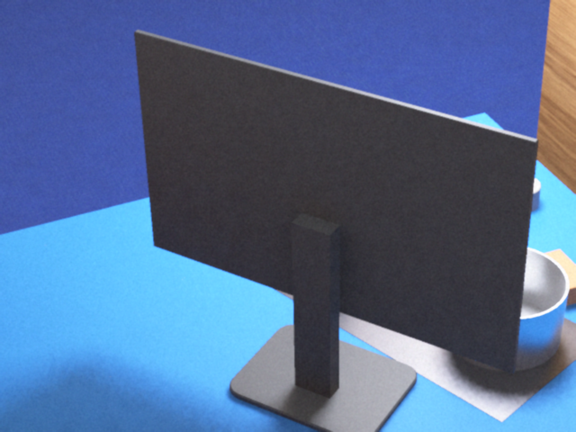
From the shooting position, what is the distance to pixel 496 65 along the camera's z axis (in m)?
4.009

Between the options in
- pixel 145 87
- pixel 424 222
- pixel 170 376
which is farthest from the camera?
pixel 170 376

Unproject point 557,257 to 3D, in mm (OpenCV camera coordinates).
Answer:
(403, 63, 2057)

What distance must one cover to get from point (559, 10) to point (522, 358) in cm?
76.4

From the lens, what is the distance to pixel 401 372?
6.190ft

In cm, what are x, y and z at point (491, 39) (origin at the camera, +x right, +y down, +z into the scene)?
(61.4, -53.2, 414.3)

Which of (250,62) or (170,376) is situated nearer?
(250,62)

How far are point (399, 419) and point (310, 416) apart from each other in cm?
11.7

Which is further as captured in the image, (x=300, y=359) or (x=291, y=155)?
(x=300, y=359)

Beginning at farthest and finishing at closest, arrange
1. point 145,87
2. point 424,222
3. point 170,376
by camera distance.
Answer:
point 170,376
point 145,87
point 424,222

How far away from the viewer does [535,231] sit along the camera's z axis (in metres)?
2.168

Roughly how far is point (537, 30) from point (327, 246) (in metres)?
2.651

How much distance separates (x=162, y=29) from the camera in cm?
423.6

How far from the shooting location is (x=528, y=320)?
184.6 cm

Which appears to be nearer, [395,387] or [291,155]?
[291,155]

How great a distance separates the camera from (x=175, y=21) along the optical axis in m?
4.279

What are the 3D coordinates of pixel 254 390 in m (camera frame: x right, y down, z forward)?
(-0.046, 0.236, 1.862)

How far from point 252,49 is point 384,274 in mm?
2479

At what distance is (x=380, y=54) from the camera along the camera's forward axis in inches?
160.49

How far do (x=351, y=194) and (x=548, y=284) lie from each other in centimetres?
43.6

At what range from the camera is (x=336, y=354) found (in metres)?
1.818

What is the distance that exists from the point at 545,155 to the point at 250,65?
3.432 feet

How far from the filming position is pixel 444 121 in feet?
5.067
